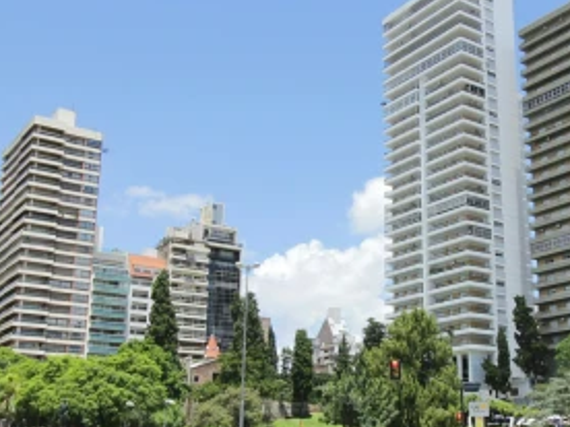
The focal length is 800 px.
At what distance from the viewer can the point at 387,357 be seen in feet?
169

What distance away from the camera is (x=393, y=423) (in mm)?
51261

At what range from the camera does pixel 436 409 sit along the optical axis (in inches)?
1982

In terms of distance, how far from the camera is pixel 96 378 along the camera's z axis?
70.6m

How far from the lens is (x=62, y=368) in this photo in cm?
8090

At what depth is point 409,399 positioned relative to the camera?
165 ft

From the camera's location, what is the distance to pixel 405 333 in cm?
5148
